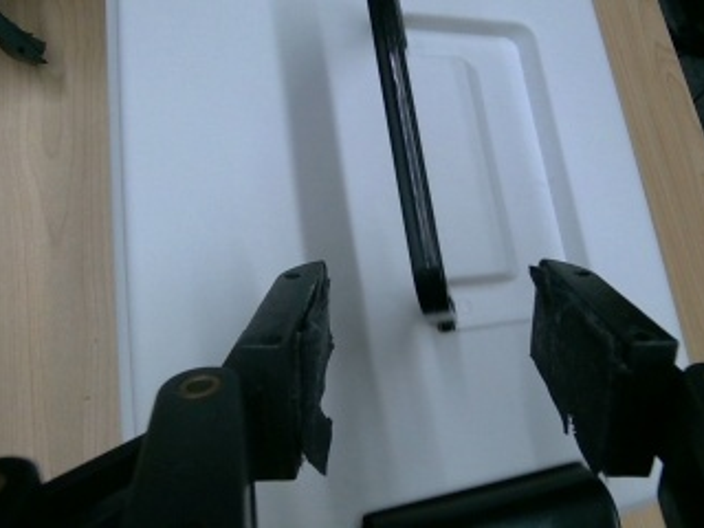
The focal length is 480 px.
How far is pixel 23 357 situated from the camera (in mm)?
247

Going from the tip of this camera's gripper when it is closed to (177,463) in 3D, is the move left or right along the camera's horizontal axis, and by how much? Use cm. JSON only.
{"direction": "left", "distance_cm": 3.8}

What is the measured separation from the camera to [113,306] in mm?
260

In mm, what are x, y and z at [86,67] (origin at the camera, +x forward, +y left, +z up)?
(286, 151, 113)

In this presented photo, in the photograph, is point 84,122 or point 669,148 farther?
point 669,148

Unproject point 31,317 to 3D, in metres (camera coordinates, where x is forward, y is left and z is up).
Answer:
(0.252, 0.160, -0.027)

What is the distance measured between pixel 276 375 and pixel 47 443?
0.227 m

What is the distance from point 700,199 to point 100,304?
428 mm

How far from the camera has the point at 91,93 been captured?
11.14 inches

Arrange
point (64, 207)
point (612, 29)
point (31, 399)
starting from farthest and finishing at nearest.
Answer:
point (612, 29) > point (64, 207) > point (31, 399)

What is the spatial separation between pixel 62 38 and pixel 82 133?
60mm

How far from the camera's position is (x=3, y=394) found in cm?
24.2

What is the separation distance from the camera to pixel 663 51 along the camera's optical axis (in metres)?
0.388

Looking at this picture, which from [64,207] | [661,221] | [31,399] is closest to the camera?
[31,399]

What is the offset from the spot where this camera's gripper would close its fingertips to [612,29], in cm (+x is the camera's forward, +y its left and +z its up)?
(26.9, -19.9, 20.2)

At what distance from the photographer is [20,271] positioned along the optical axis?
0.840ft

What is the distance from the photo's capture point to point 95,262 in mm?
263

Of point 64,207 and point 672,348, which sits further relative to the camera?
point 64,207

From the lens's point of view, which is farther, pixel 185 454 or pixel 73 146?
pixel 73 146

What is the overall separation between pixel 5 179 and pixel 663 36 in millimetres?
494

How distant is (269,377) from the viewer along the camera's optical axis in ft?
0.238

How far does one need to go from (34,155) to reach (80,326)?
0.097 m

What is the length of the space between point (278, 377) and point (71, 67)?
289mm

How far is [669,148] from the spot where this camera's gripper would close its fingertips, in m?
0.362

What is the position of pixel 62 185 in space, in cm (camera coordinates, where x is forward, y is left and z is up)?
(26.9, 15.5, 4.2)

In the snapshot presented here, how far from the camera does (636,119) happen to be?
0.362 meters

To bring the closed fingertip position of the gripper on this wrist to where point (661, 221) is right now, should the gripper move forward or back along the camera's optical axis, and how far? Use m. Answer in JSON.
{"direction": "forward", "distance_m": 0.234}
